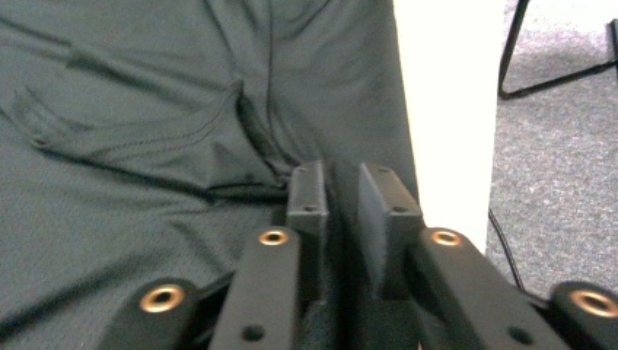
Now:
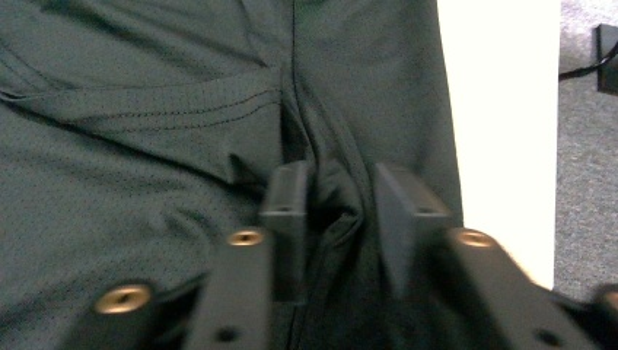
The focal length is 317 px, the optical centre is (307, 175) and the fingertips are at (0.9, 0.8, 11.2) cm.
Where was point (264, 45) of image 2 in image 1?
[245, 79]
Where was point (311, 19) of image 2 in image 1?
[285, 53]
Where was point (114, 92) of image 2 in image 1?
[121, 127]
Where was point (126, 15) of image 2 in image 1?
[131, 66]
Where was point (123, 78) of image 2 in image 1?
[128, 117]
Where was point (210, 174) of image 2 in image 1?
[199, 189]
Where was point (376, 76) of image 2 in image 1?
[343, 96]
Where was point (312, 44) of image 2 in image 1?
[285, 74]
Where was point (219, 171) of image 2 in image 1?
[207, 185]
